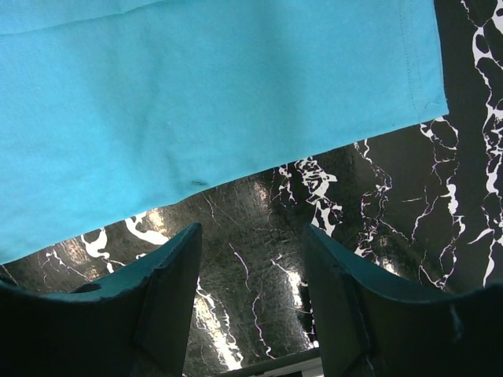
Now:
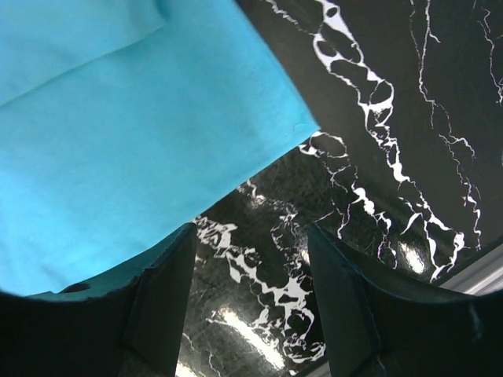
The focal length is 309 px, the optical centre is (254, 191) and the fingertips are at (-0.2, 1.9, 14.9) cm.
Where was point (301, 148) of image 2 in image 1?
[421, 127]
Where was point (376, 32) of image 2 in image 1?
out of view
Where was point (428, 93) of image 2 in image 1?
out of view
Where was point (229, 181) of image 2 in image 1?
[352, 133]
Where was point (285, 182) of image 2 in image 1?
[394, 153]
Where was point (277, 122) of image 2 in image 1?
[414, 94]
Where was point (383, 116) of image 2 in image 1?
[501, 124]
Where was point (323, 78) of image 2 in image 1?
[467, 70]
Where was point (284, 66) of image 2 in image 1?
[442, 46]
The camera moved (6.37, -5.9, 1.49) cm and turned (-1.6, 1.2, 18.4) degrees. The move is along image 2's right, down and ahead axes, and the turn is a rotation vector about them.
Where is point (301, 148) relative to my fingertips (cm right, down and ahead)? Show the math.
Same point in image 1: (421, 127)
Lens distortion: small
With the camera's turn undone = (421, 127) rotated by (1.6, -1.2, -18.4) degrees = (384, 70)
Shift in x = 384 - 301 = 83 px
Pixels from centre = 384 - 254 = 130 px
Depth = (focal length * move right - pixels from centre * move ahead) / shift = (309 * 6.37 - 130 * 1.49) / 83 = (1968.33 - 193.7) / 83 = 1774.63 / 83 = 21.4 cm
Right of the camera = (x - centre x) * depth / focal length = (301 - 254) * 21.4 / 309 = 3.3 cm
Down from the camera = (y - centre y) * depth / focal length = (148 - 191) * 21.4 / 309 = -3.0 cm
Offset = (right, down, depth) - fingertips = (3.3, -3.0, 21.4) - (-0.2, 1.9, 14.9) = (3.5, -4.9, 6.5) cm
Would closing now pinch that exact spot? no
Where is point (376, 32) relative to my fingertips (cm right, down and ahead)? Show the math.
Same point in image 1: out of view, so can't triangulate
Depth ~ 18.9 cm
Right of the camera ~ 7.6 cm
Down from the camera ~ -9.9 cm
Offset = (right, down, depth) - fingertips = (7.6, -9.9, 18.9) - (-0.2, 1.9, 14.9) = (7.8, -11.8, 4.0) cm
Would closing now pinch that exact spot? no
